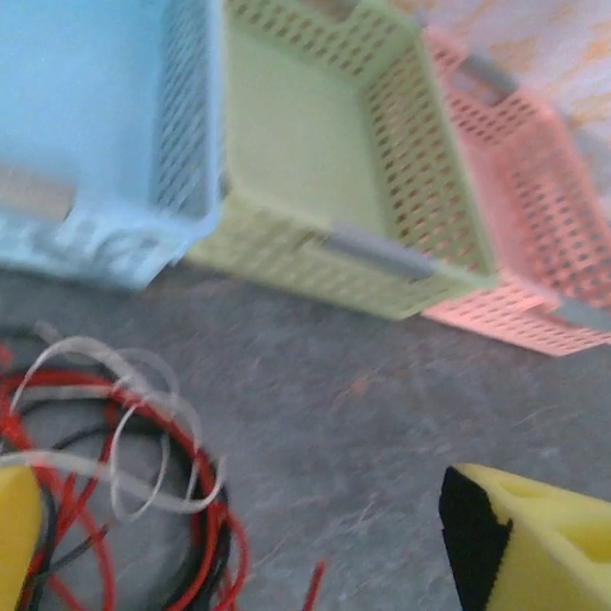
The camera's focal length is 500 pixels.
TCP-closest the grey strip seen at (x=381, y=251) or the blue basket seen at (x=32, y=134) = grey strip
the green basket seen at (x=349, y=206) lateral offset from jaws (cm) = 9.3 right
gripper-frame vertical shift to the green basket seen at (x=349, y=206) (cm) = 3.6 down
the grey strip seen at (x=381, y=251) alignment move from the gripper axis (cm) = 7.9 right, 2.2 down
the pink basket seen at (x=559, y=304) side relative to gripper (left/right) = right
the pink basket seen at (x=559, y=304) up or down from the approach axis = down
